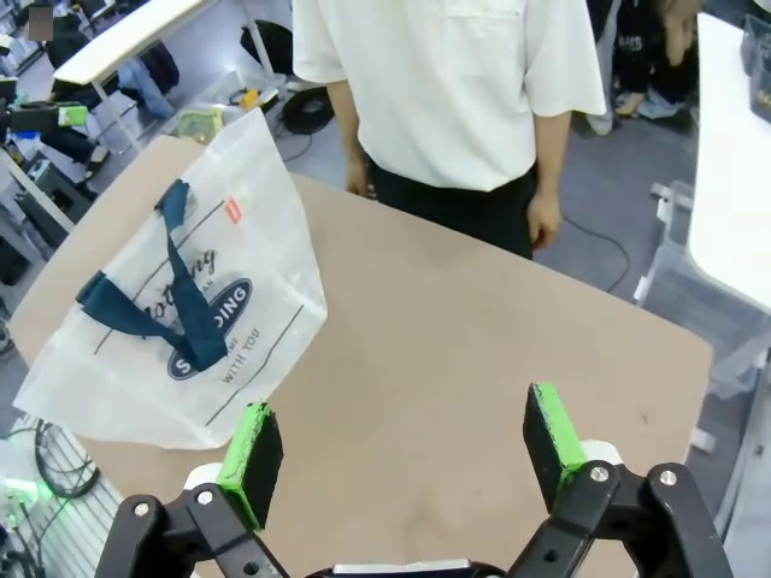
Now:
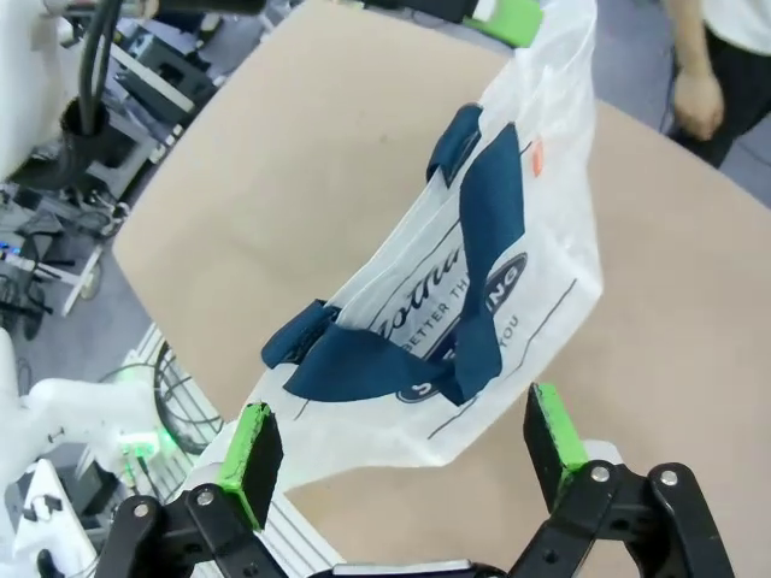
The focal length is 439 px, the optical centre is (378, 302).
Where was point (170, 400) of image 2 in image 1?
[47, 455]
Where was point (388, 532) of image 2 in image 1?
hidden
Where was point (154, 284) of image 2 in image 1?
[41, 357]
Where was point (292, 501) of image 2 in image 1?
hidden
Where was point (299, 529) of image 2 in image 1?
hidden
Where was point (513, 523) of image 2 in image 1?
[284, 501]
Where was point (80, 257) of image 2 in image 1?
out of view
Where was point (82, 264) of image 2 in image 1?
out of view
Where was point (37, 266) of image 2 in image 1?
out of view
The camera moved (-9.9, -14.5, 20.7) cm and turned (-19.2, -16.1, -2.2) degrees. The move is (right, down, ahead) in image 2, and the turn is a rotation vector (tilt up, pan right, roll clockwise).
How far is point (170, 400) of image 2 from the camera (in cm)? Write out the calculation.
Match in image 1: (47, 455)
Lens distortion: too large to triangulate
Estimated depth: about 69.4 cm
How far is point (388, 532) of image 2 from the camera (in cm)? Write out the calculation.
Match in image 1: hidden, so can't triangulate
Estimated depth: about 42.4 cm
